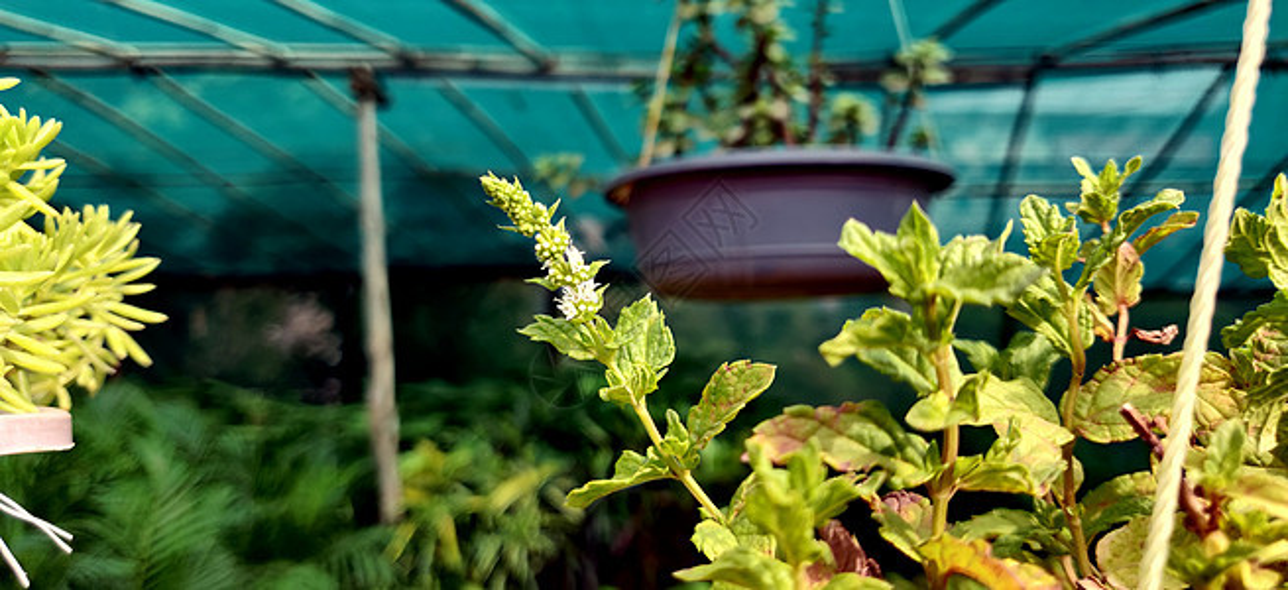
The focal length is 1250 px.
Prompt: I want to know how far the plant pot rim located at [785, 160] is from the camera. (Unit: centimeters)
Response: That's 93.3 cm.

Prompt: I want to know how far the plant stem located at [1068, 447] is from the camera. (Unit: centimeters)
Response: That's 45.5 cm.

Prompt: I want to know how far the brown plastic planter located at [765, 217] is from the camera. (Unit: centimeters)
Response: That's 95.1 cm.

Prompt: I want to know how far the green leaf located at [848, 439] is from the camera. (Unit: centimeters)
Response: That's 43.0 cm.

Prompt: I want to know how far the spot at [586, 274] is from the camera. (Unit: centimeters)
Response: That's 43.1 cm.

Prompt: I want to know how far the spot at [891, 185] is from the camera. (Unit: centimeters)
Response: That's 96.1 cm.

